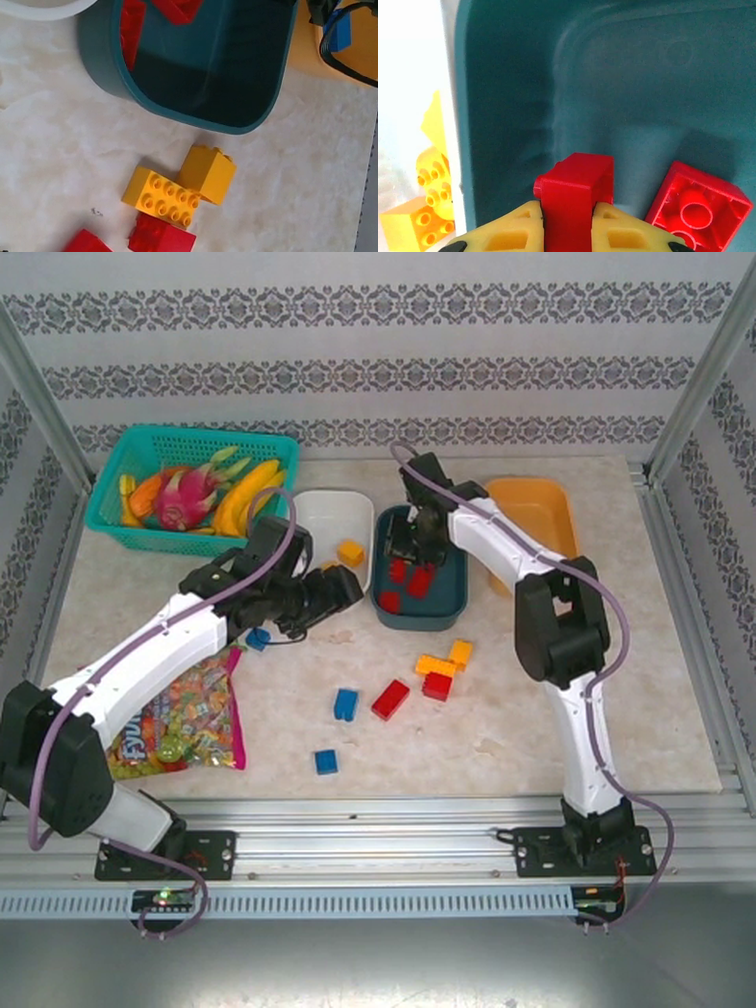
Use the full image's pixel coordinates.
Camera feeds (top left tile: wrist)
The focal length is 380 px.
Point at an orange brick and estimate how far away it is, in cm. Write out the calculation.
Location: (162, 197)
Endpoints: (154, 215), (170, 179)
Apparent size = √((170 - 154)² + (215 - 179)²) = 39 px
True size ≈ 3.1 cm
Distance from the camera = focal length · true size / apparent size = 380 · 3.1 / 39 = 30.2 cm
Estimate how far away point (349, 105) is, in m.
0.521
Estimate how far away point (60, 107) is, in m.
0.260
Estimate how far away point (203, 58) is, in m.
0.333
